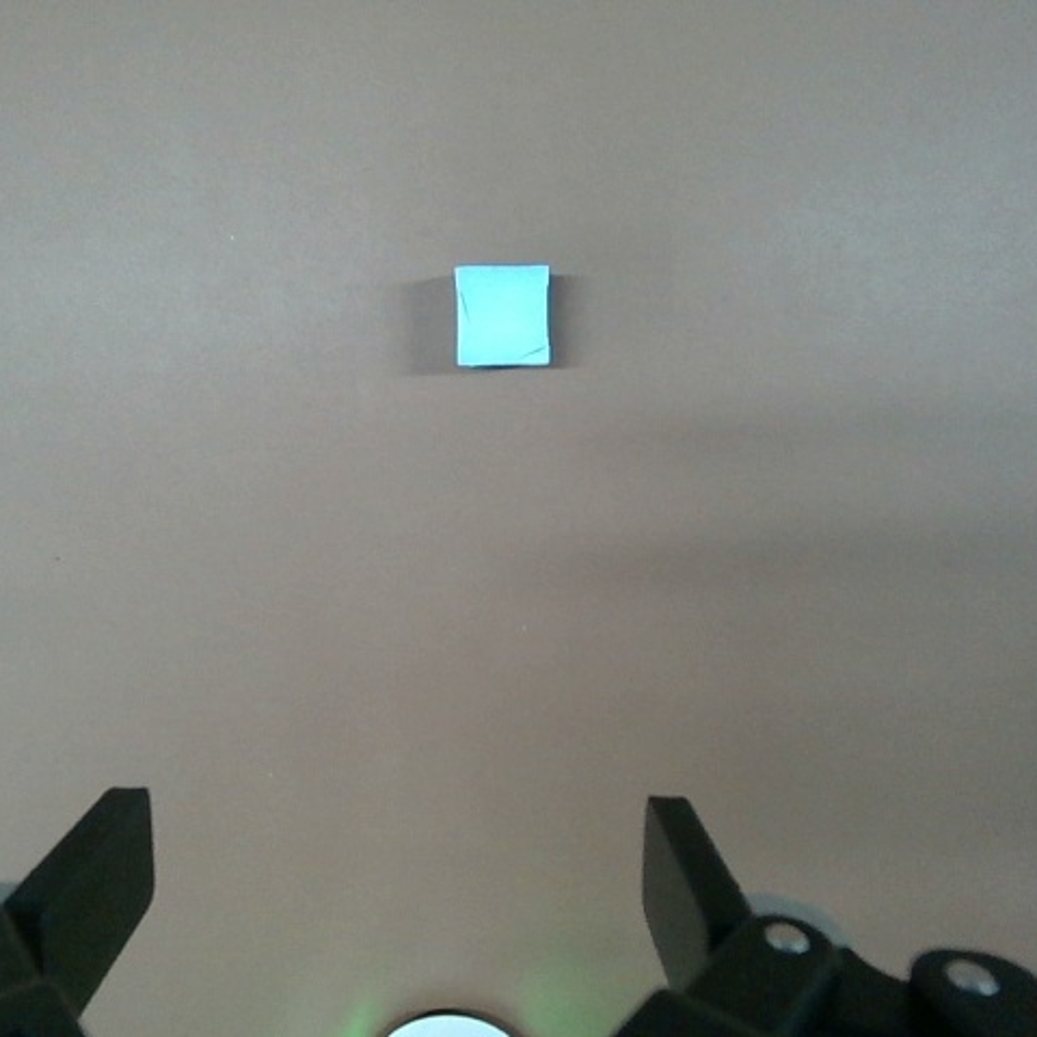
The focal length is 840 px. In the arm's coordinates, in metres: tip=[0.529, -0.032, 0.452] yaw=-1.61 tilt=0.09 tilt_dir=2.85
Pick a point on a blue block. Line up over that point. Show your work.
Blue block: pixel (504, 329)
Going straight down, the gripper lands at: (451, 504)
Gap right in the picture ≈ 0.036 m
Gap up in the picture ≈ 0.120 m
Picture right, in the arm's axes = (cos(yaw), sin(yaw)) = (cos(-1.61), sin(-1.61)) = (-0.039, -0.999)
Picture up, in the arm's axes = (-sin(yaw), cos(yaw)) = (0.999, -0.039)
Move = gap right × picture right + gap up × picture up = 0.036 × (-0.039, -0.999) + 0.120 × (0.999, -0.039) = (0.118, -0.041) m
Target = tip + move = (0.529, -0.032) + (0.118, -0.041) = (0.647, -0.073) m
Length of the move = √(0.118² + (-0.041)²) = 0.125 m
Already lined up (within 0.02 m)? 0.125 ≥ 0.02, so no
